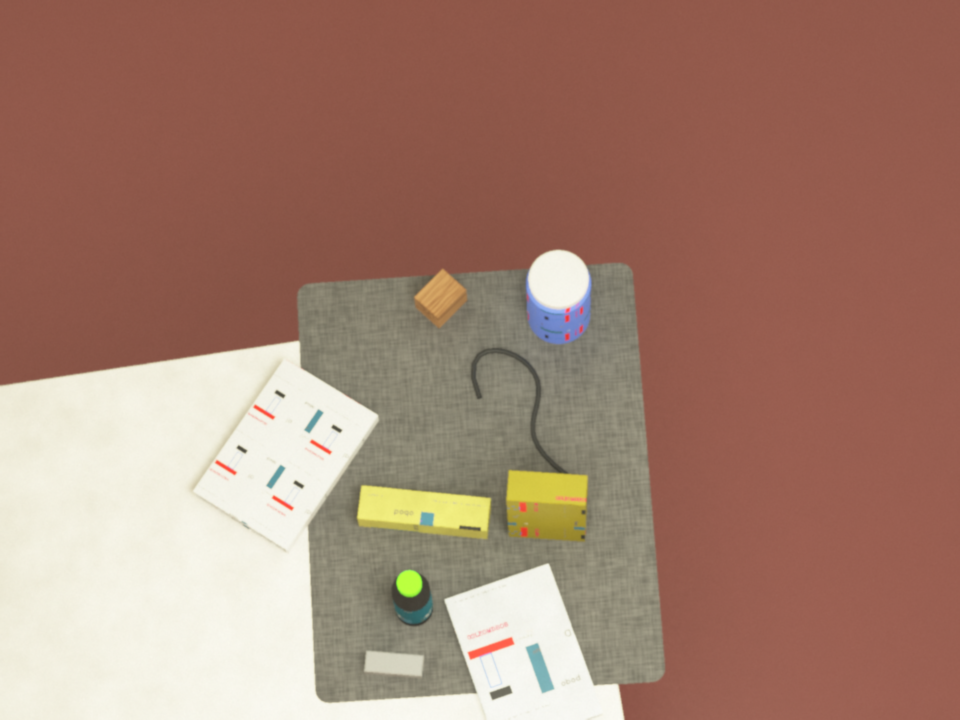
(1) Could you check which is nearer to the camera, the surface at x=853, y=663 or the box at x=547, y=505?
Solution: the box at x=547, y=505
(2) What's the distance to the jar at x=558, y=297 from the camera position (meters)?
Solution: 3.89 m
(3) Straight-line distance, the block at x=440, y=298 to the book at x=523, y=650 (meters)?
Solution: 0.48 m
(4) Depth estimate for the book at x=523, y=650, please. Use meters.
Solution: 3.89 m
